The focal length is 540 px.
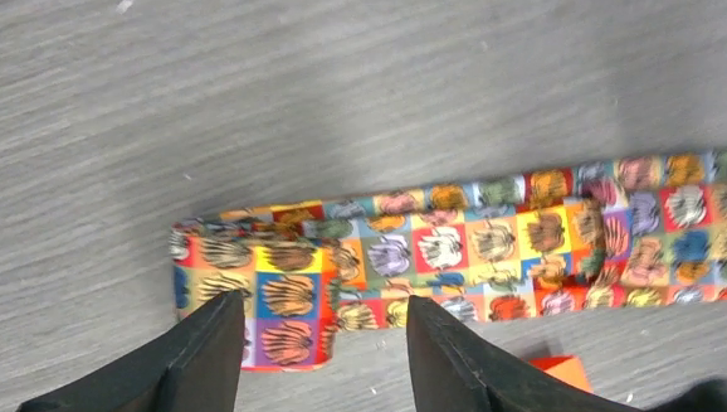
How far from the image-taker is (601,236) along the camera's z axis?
243mm

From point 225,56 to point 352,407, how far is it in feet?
0.55

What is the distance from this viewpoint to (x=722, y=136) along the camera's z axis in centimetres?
26.5

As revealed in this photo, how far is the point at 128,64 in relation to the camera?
0.735 feet

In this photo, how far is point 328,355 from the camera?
21.4 cm

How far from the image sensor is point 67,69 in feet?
0.72

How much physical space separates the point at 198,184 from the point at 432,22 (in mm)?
123

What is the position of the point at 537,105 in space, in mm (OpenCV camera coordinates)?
(78, -45, 251)

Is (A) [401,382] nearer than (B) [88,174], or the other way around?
(B) [88,174]

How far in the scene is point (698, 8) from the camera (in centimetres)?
25.9

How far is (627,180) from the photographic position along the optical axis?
254 mm

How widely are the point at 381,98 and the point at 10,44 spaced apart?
155 mm

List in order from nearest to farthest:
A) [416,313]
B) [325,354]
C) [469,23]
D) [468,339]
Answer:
[468,339], [416,313], [325,354], [469,23]

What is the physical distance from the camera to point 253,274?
0.20 meters

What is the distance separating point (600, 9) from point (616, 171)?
0.238 feet

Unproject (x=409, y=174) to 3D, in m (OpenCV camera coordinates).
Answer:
(0.020, -0.014, 0.245)

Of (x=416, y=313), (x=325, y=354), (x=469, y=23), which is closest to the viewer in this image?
(x=416, y=313)

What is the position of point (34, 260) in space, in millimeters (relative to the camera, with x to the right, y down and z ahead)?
(-142, 23, 224)

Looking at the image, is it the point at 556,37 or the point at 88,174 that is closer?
the point at 88,174

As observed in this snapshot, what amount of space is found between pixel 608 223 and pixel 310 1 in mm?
158

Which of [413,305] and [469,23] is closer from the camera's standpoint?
[413,305]

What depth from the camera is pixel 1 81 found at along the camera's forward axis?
21.7cm

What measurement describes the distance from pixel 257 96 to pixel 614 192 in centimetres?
16.0
